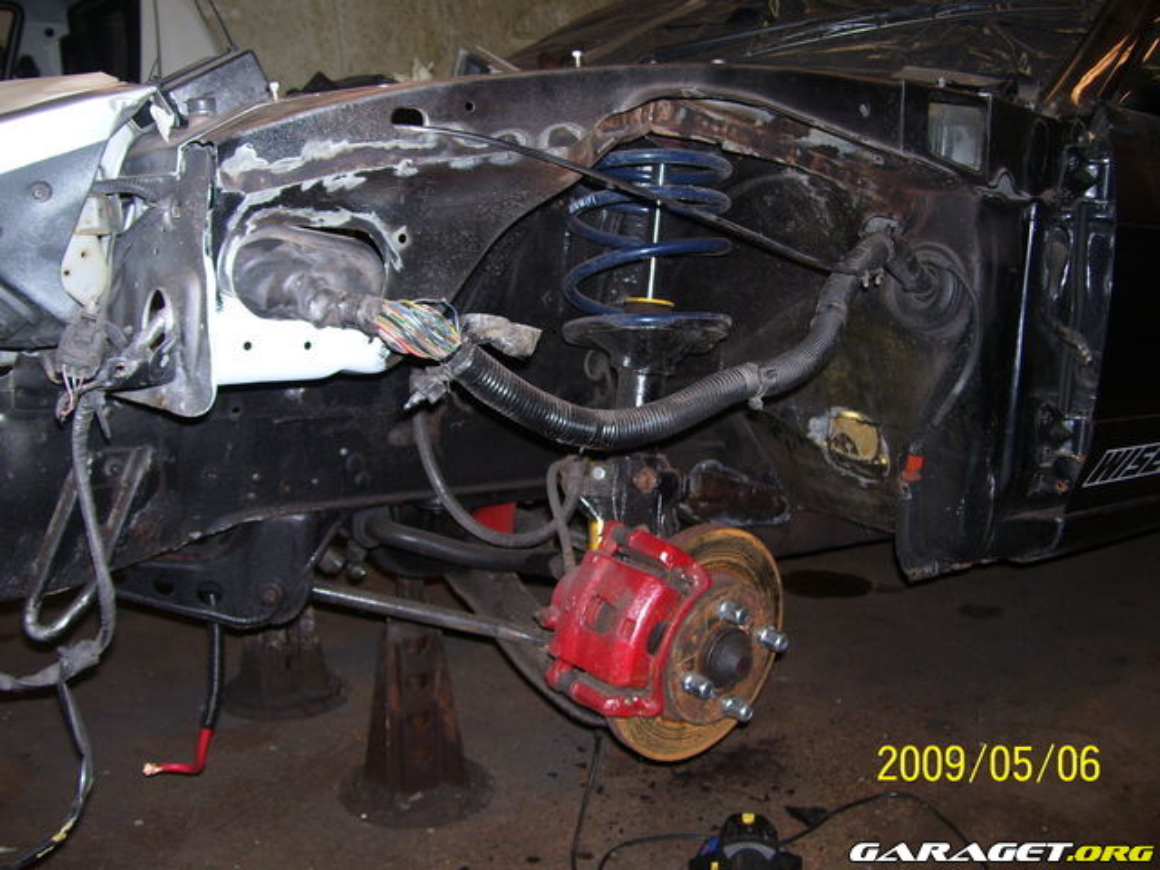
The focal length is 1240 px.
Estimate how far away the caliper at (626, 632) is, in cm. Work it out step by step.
Endpoints: (651, 534), (585, 708)
True span ≈ 19.1 cm
Apparent span = √((651 - 585)² + (708 - 534)²) = 186 px
Distance from the camera = focal length · true span / apparent span = 1240 · 19.1 / 186 = 127.3 cm
